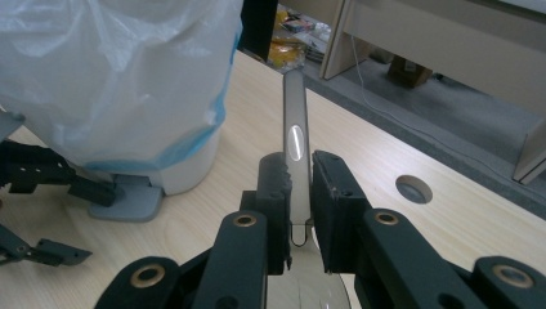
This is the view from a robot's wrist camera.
Query: how about the metal spoon located at (x=295, y=138), is it farther than 2 inches from the camera
Return a boolean.
Result: True
Query: What's the z-distance of the white bag located at (x=122, y=70) from the camera?
Result: 6.9 inches
Query: How much distance separates the camera from the surface at (x=268, y=83)?
Result: 20.3 inches
Query: Which is nearer to us in this shot, the surface at (x=202, y=137) or the surface at (x=232, y=113)?
Result: The surface at (x=202, y=137)
Query: How far away from the viewer does the surface at (x=397, y=200) sit?
Result: 14.2 inches
